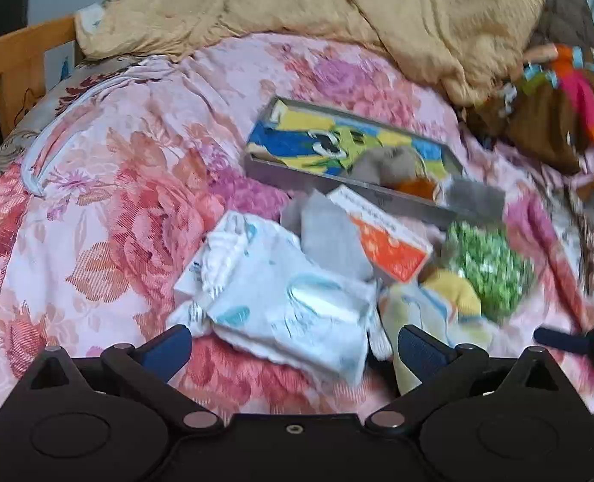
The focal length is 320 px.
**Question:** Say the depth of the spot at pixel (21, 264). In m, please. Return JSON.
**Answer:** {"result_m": 0.150}

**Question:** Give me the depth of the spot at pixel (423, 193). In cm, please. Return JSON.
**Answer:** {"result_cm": 38.9}

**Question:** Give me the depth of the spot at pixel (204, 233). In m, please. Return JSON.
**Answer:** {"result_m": 0.281}

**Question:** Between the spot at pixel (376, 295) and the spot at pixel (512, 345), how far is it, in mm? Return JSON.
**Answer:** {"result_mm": 205}

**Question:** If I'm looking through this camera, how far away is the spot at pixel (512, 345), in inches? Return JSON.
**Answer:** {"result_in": 10.7}

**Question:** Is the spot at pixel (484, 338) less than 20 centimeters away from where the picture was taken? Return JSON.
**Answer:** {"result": false}

